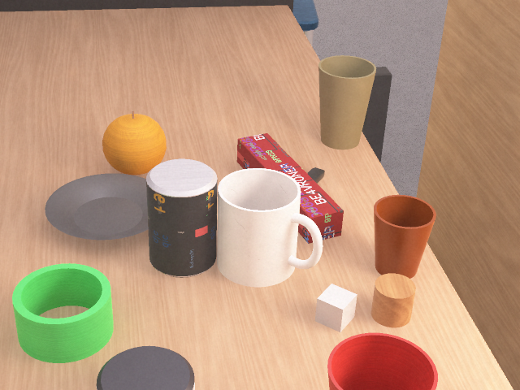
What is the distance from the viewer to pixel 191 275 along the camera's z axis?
2.948ft

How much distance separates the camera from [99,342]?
798mm

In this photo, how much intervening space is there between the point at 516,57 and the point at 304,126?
1.543ft

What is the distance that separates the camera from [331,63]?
115.2cm

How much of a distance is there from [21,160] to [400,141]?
1893 millimetres

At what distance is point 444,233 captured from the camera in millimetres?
1828

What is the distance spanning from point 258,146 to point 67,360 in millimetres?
410

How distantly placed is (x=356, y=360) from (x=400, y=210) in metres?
0.261

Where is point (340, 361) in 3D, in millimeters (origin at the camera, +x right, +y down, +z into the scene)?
(66, 138, 693)

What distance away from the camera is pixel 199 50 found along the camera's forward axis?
1.440 meters

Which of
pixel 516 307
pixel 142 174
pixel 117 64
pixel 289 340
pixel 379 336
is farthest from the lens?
pixel 516 307

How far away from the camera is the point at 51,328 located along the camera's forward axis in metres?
0.764

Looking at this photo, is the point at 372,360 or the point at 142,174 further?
the point at 142,174

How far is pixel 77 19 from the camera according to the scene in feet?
5.061

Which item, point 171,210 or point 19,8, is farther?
point 19,8

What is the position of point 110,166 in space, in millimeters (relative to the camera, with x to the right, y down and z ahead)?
(-197, -37, 1096)

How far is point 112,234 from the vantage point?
957 mm
